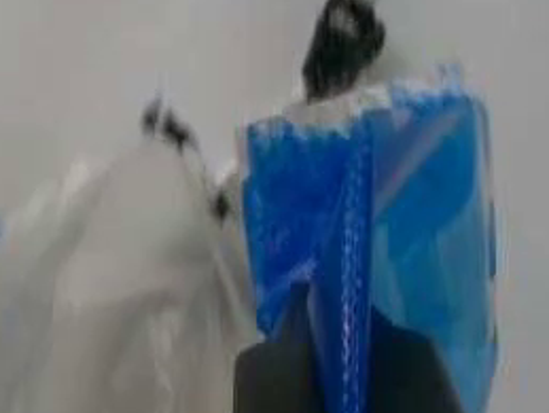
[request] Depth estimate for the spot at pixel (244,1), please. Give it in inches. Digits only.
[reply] 22
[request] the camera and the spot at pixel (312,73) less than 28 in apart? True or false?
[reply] true
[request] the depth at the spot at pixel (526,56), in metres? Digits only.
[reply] 0.49
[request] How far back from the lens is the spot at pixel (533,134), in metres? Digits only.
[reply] 0.48
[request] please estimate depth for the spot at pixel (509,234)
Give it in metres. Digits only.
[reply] 0.48
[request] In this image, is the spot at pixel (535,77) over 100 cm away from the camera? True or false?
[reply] false
